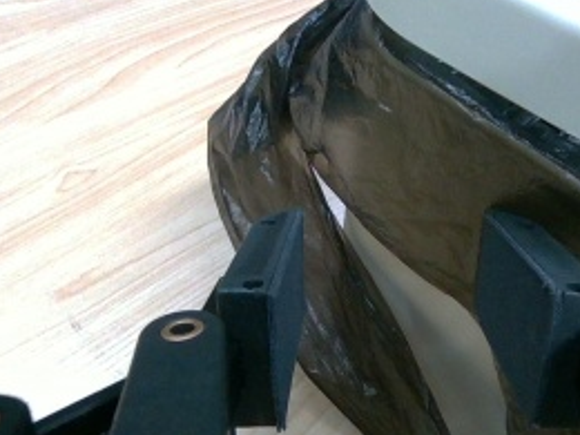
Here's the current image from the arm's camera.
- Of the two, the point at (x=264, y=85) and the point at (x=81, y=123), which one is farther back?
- The point at (x=81, y=123)
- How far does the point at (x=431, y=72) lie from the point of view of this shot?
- 10.9 cm
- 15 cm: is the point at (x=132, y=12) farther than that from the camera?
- Yes
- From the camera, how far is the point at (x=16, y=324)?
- 21.4 cm
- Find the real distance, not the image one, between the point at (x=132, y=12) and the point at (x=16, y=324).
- 24.2 cm
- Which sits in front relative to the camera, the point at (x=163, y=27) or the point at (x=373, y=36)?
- The point at (x=373, y=36)
